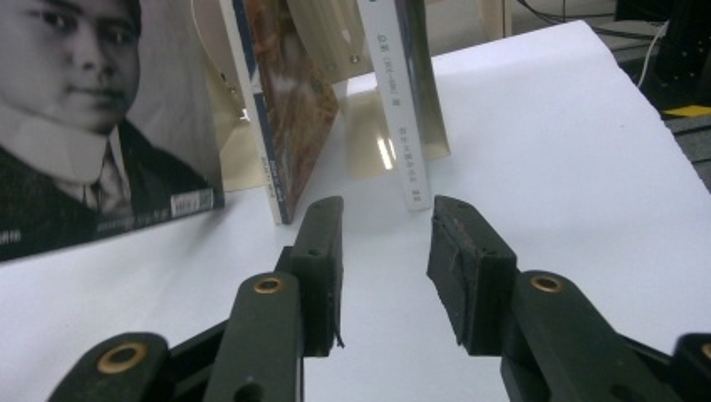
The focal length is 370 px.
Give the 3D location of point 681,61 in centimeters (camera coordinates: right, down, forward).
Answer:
(99.8, -43.1, 110.9)

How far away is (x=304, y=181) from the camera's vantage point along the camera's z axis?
0.32 metres

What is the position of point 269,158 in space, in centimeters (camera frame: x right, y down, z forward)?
(-5.8, -2.9, 24.6)

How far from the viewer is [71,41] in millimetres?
225

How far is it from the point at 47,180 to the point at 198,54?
144 millimetres

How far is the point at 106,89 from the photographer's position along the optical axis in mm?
246

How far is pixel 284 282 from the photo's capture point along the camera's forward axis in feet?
0.23

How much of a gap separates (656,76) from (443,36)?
1.05 metres

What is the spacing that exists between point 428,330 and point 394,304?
2.6 centimetres

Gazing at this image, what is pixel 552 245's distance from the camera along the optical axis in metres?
0.21

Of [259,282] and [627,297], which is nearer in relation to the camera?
[259,282]

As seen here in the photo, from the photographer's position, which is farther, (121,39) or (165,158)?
(165,158)

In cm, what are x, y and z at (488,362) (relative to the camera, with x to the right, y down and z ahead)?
(6.5, 7.9, 17.8)

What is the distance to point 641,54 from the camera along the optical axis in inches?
50.52

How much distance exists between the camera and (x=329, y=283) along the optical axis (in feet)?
0.24

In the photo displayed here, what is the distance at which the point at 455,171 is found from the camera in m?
0.27

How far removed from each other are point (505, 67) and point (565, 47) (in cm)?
5.7

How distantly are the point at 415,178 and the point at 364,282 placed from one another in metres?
0.07

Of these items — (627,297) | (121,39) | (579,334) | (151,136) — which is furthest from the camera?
(151,136)

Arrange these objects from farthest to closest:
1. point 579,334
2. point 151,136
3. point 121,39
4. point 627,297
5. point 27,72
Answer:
point 151,136
point 121,39
point 27,72
point 627,297
point 579,334

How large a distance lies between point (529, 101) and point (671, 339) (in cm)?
20.4

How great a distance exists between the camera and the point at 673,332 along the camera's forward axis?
0.16 m

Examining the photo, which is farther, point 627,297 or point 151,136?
point 151,136
